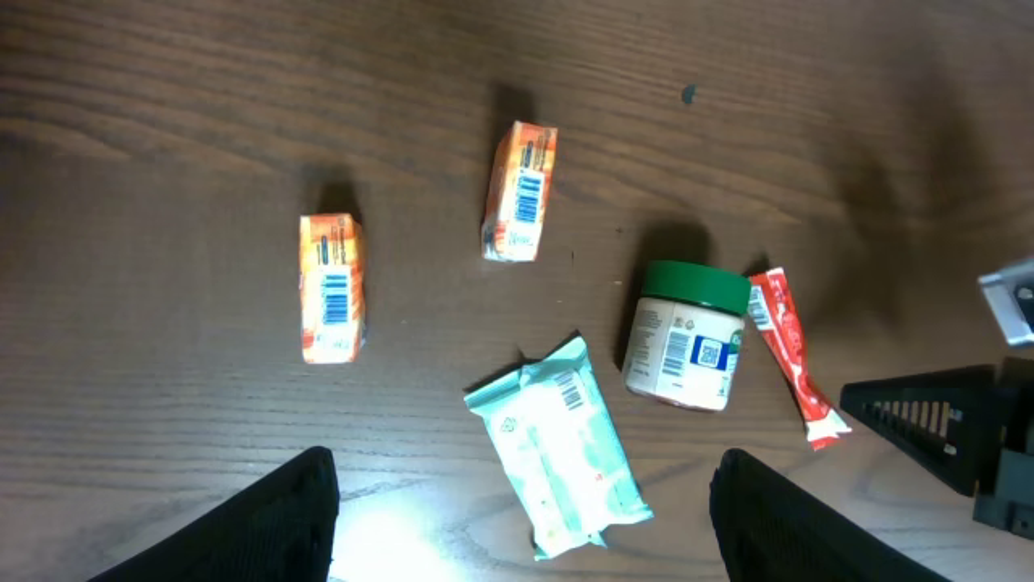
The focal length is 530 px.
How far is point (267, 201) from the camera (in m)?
0.30
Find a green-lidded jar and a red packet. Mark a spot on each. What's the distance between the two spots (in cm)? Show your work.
Green-lidded jar: at (695, 296), depth ≈ 30.8 cm
Red packet: at (773, 312), depth ≈ 38.7 cm
Difference in the image plane ≈ 8.5 cm
Depth difference = 38.7 − 30.8 = 7.9 cm
Straight-line distance = √(difference in the image plane² + depth difference²) = √(8.5² + 7.9²) = 11.6 cm
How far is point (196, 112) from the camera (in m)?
0.28
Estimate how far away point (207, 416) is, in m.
0.29
